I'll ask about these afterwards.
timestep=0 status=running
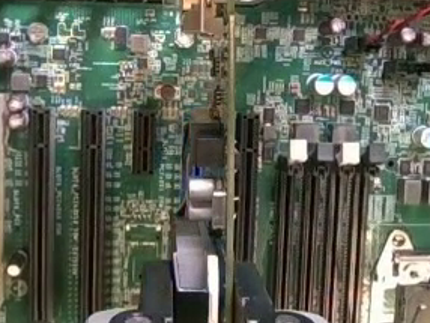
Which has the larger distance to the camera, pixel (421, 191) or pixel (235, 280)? Pixel (421, 191)
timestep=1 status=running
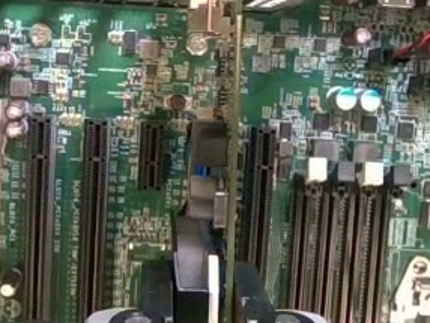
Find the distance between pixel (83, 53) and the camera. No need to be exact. Around 0.22 m
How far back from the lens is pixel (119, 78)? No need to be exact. Around 0.22 m
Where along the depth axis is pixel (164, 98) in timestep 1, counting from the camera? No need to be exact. Around 0.22 m
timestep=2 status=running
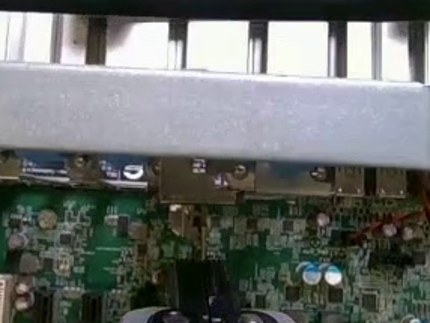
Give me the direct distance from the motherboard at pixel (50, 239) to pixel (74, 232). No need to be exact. Around 0.01 m
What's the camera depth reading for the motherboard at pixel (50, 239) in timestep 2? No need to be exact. Around 0.25 m
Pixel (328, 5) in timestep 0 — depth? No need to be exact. Around 0.24 m
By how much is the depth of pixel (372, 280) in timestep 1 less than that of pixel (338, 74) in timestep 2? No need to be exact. 0.06 m
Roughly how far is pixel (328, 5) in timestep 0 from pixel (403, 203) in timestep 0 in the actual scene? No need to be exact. Around 0.09 m
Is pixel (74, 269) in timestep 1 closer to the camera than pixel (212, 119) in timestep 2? No
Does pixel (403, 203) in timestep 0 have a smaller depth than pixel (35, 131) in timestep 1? No
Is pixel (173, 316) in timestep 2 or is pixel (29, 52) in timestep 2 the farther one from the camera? Pixel (29, 52) in timestep 2
